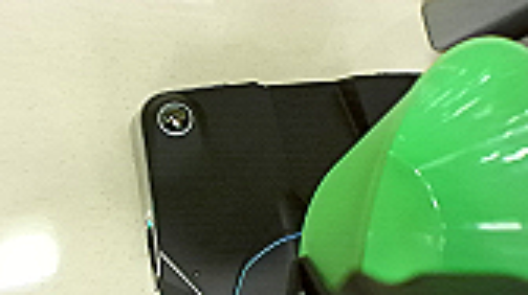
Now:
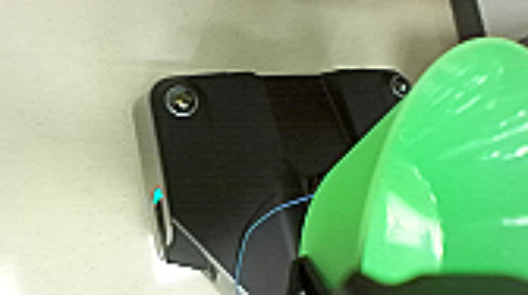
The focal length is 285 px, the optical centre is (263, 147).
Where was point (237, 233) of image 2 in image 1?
[234, 268]
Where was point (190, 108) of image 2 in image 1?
[184, 126]
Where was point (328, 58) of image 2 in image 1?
[346, 63]
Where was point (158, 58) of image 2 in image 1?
[164, 69]
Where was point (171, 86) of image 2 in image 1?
[165, 102]
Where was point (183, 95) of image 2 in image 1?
[178, 112]
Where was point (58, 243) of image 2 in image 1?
[58, 265]
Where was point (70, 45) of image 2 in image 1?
[76, 60]
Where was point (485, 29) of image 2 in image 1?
out of view
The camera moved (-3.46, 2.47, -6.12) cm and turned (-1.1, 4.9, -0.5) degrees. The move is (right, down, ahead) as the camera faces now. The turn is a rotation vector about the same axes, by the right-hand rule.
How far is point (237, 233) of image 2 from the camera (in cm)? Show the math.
Match in image 1: (234, 268)
Lens distortion: small
Corrected for the turn = (234, 268) rotated by (1.1, -4.9, 0.5) degrees = (208, 263)
Shift in y = 263 - 233 = 30 px
Pixels from centre = 263 - 147 = 116 px
Depth = (focal length * move down - pixels from centre * move ahead) / shift = (285 * 2.47 - 116 * (-6.12)) / 30 = (703.95 - (-709.92)) / 30 = 1413.87 / 30 = 47.1 cm
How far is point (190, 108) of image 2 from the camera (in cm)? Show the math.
Match in image 1: (184, 126)
Lens distortion: small
Corrected for the turn = (184, 126) rotated by (1.1, -4.9, 0.5) degrees = (157, 119)
Shift in x = 157 - 190 = -33 px
Pixels from centre = 157 - 263 = -106 px
Depth = (focal length * move right - pixels from centre * move ahead) / shift = (285 * (-3.46) - (-106) * (-6.12)) / (-33) = (-986.1 - 648.72) / (-33) = -1634.82 / (-33) = 49.5 cm
